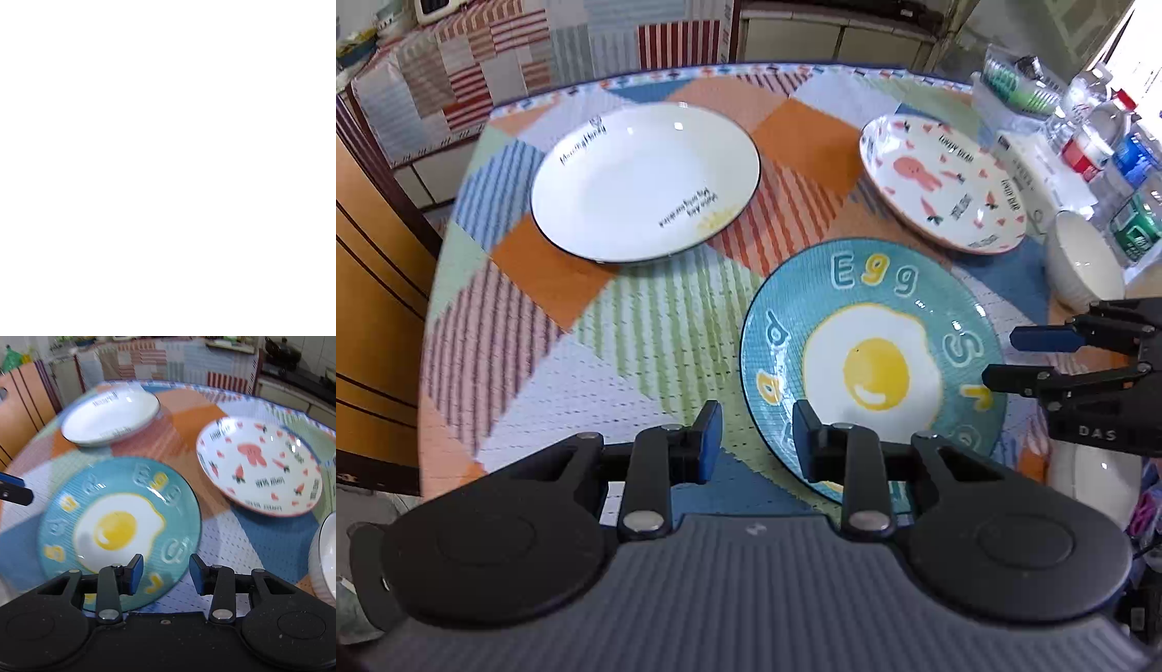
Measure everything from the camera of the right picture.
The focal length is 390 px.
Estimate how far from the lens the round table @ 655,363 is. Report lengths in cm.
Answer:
Around 26 cm
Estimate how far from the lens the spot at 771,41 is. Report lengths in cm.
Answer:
Around 102 cm
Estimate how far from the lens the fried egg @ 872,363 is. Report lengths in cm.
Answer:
Around 27 cm
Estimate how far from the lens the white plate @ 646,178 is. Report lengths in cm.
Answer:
Around 33 cm
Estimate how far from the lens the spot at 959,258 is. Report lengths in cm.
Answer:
Around 33 cm
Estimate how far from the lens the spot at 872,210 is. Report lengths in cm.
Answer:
Around 34 cm
